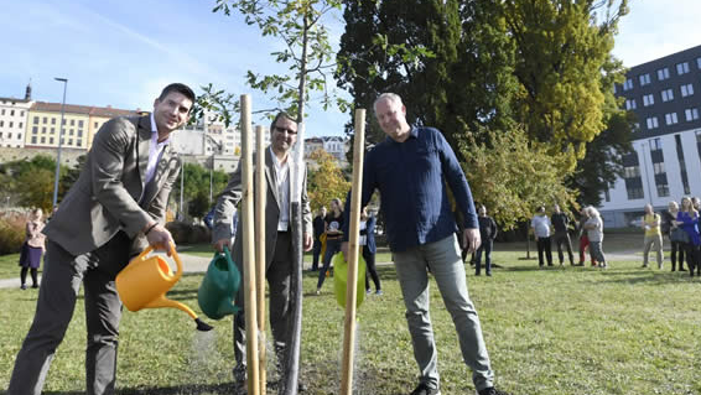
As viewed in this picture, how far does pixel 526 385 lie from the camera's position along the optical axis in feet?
11.3

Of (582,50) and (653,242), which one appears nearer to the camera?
(653,242)

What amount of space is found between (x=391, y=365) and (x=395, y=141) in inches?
76.6

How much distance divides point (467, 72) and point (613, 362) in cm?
1861

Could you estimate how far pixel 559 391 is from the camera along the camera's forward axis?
3282 mm

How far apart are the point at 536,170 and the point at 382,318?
12820 mm

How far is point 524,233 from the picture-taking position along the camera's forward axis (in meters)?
29.5

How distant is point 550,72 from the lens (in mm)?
20426

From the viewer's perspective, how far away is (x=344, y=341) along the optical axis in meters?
2.43

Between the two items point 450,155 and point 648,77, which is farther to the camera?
point 648,77

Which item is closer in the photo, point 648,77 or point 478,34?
point 478,34

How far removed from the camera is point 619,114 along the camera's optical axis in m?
30.7

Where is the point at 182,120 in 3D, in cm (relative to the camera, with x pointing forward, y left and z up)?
(284, 107, 49)

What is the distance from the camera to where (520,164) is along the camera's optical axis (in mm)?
16646

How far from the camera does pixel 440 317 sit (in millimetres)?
6005

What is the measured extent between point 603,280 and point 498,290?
298 centimetres

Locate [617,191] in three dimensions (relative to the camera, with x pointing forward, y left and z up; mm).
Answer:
(59765, -33779, 840)

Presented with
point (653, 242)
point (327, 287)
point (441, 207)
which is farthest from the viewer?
point (653, 242)

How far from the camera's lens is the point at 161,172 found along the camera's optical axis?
2.79 metres

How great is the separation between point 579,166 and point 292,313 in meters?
31.0

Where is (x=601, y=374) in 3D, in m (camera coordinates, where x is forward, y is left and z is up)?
(3.67, -1.93, -1.36)

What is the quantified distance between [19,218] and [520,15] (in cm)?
2645

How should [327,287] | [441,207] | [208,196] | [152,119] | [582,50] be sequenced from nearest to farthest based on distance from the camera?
[152,119], [441,207], [327,287], [582,50], [208,196]
